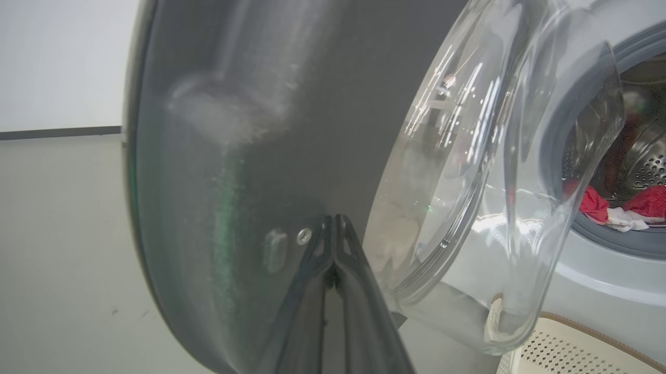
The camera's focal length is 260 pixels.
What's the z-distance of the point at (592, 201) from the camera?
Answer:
Somewhere near 41.3 cm.
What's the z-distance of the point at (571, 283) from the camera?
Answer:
Somewhere near 42.4 cm.
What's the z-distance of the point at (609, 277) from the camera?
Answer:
Somewhere near 39.8 cm.
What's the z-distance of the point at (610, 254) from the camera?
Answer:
Somewhere near 38.7 cm.
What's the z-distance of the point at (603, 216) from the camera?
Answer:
Somewhere near 40.8 cm.
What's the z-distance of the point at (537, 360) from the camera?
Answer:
Somewhere near 47.5 cm.
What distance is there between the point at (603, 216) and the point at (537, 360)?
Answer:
Best guess: 30.7 cm.
